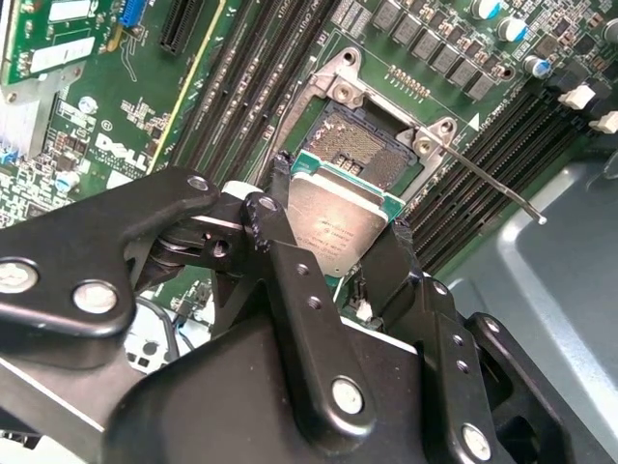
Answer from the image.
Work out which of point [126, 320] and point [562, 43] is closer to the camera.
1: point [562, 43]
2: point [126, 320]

2

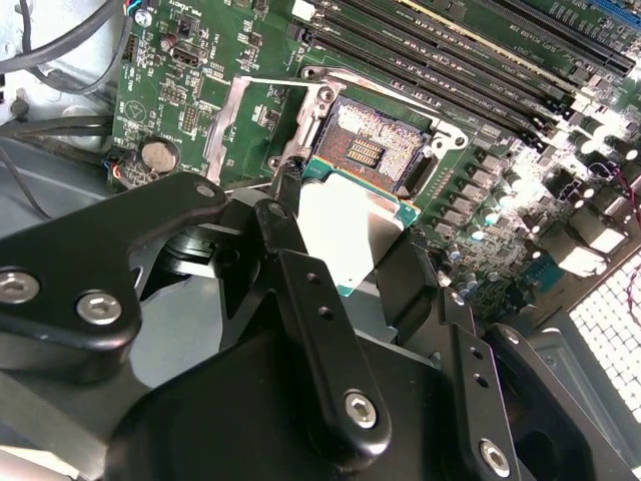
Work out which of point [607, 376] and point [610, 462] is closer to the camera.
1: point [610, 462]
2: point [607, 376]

1

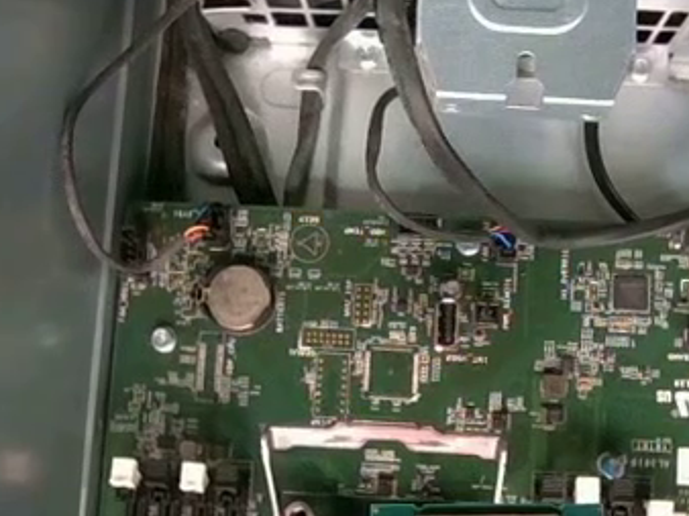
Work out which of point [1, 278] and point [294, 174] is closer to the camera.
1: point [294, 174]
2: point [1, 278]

2

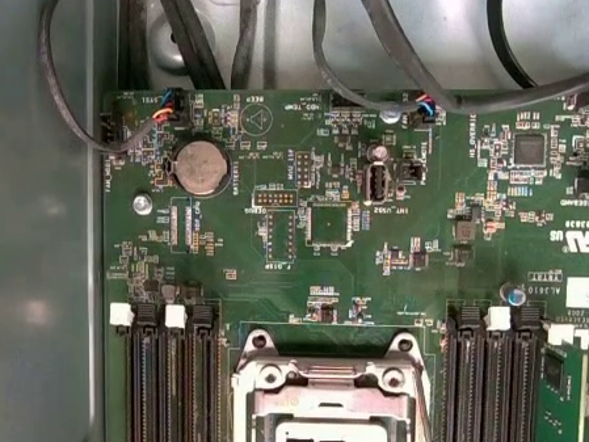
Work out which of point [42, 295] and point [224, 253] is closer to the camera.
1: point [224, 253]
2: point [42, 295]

2

